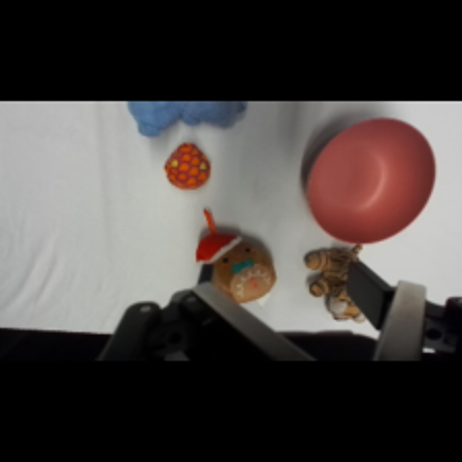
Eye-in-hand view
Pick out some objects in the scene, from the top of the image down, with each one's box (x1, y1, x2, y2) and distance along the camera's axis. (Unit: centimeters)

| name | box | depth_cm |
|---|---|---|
| red bowl | [307, 120, 435, 243] | 39.1 |
| orange patterned plush toy | [165, 142, 210, 190] | 34.9 |
| gingerbread plush toy | [196, 210, 276, 305] | 37.4 |

